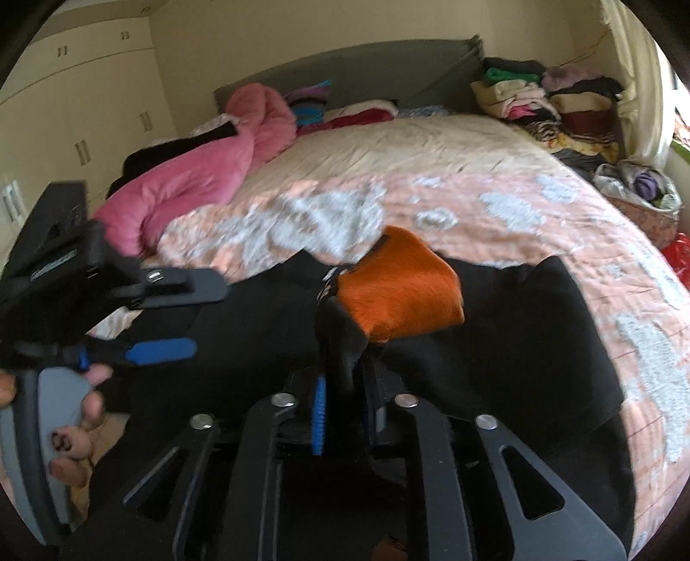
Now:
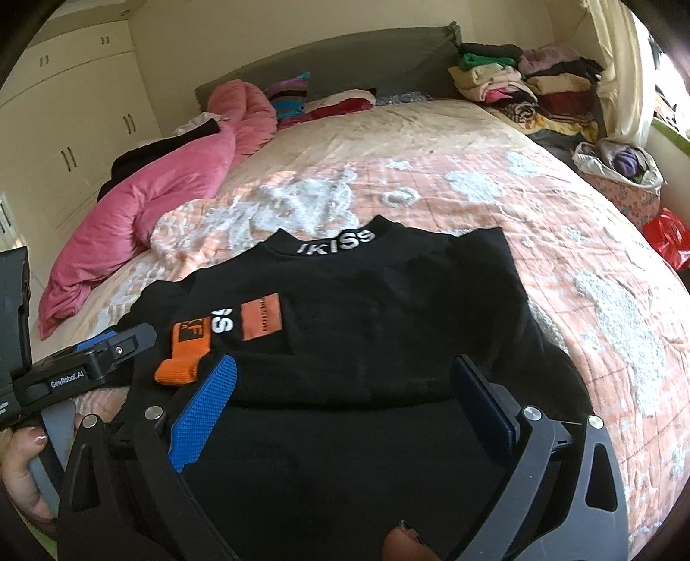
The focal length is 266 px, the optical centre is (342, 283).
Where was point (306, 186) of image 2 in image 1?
[330, 199]
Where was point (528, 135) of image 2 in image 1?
[552, 154]
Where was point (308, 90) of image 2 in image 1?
[329, 98]
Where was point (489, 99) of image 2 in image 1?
[512, 116]
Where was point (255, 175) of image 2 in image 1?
[274, 183]
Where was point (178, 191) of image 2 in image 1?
[191, 194]
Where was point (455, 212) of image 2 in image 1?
[495, 241]
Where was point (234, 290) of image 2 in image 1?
[249, 316]
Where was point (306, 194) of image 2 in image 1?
[330, 209]
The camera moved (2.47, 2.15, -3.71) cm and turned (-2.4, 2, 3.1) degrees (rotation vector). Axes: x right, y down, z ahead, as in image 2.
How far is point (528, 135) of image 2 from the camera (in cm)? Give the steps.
Same point in image 1: (552, 154)
Lens distortion: too large to triangulate
Depth ~ 99.2 cm
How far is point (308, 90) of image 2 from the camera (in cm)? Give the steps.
Same point in image 1: (329, 98)
Lens distortion: too large to triangulate
Depth ~ 147.1 cm
